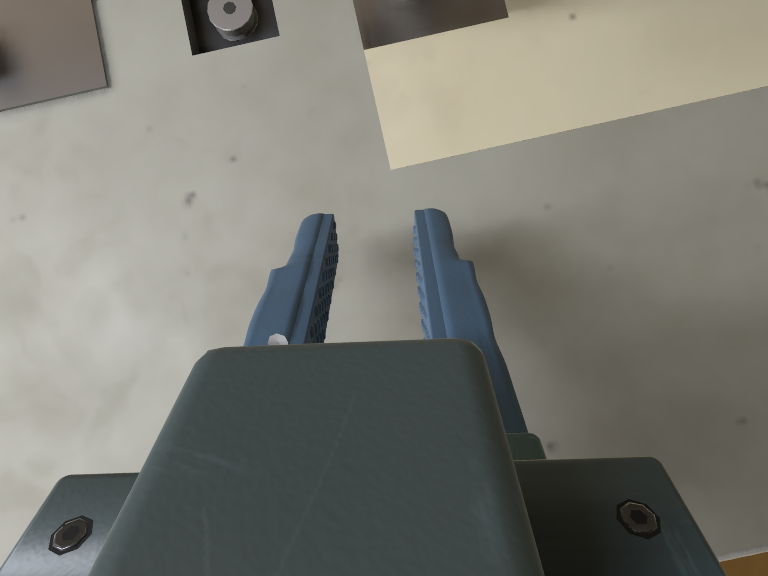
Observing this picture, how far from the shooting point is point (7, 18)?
212 millimetres

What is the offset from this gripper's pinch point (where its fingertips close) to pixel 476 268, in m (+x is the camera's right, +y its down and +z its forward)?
(0.042, 0.011, 0.035)

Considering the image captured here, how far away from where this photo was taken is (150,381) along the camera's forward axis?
203 mm

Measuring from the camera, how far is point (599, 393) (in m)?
0.198

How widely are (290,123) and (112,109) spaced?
8.0 centimetres

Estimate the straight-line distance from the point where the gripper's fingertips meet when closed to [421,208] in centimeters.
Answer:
4.4

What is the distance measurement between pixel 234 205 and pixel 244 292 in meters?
0.038

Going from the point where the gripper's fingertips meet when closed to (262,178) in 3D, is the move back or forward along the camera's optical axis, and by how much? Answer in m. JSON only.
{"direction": "forward", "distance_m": 0.040}

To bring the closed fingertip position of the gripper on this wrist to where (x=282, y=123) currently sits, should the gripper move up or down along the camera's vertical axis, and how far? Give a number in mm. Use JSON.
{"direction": "up", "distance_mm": 53}

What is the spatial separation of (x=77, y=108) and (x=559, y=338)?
23.3 cm

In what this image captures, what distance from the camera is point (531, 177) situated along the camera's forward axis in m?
0.204

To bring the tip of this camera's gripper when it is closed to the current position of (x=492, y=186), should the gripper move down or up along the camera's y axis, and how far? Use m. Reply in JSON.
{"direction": "up", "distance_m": 0.024}

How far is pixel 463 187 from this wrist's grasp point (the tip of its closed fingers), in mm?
58

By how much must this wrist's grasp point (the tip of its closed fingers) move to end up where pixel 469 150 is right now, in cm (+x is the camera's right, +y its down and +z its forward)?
(4.0, -4.0, 3.8)

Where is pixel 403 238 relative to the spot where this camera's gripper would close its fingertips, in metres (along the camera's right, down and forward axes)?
(0.011, -0.002, 0.037)

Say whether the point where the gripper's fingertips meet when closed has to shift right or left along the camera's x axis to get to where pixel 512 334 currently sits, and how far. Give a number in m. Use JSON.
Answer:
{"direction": "right", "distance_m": 0.057}

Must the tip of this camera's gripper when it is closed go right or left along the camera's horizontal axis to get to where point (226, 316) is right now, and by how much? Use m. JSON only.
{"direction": "left", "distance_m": 0.065}

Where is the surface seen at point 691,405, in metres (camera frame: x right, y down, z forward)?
(0.127, 0.049, 0.197)

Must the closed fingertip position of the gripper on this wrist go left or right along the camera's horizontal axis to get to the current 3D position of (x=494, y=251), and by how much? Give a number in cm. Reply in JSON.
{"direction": "right", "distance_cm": 5.0}

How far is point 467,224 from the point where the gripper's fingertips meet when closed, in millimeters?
54
